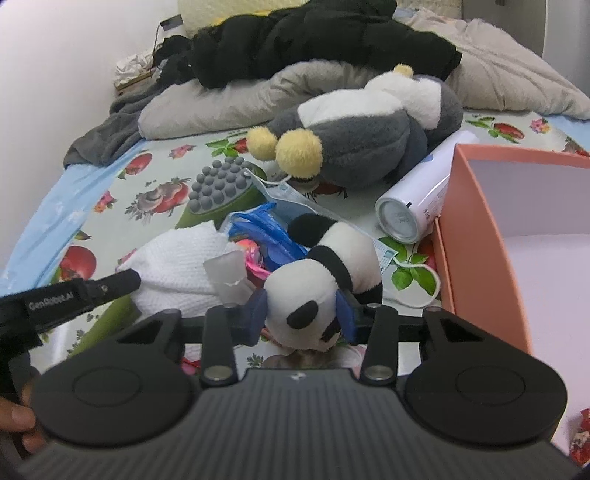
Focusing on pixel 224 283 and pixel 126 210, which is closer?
pixel 224 283

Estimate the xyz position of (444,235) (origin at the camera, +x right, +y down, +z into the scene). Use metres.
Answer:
(0.137, 0.005, 0.234)

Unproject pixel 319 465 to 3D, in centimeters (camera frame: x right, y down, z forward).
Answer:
(0.4, 4.1, 3.5)

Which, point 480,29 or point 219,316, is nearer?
point 219,316

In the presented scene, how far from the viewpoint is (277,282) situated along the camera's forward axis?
0.541 feet

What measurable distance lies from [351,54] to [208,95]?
1.088ft

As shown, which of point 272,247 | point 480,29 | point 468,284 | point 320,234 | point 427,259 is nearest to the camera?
point 468,284

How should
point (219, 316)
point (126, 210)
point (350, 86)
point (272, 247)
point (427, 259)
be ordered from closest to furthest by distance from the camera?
1. point (219, 316)
2. point (272, 247)
3. point (427, 259)
4. point (126, 210)
5. point (350, 86)

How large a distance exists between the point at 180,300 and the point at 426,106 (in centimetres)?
35.7

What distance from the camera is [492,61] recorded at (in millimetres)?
466

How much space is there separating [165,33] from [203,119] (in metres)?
1.653

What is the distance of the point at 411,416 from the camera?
0.046 meters

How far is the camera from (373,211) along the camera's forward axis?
31.3cm

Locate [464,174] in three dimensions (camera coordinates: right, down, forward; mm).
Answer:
(125, -42, 178)

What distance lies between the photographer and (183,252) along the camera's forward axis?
0.716ft

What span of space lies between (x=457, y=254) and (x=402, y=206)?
0.077m

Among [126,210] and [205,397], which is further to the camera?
[126,210]

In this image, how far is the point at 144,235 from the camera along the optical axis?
356mm

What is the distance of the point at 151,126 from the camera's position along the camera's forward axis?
550 mm

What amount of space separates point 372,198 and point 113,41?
1.913 metres

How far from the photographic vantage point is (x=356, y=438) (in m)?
0.041

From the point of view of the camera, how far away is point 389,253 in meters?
0.274

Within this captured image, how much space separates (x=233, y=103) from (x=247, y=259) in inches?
15.72
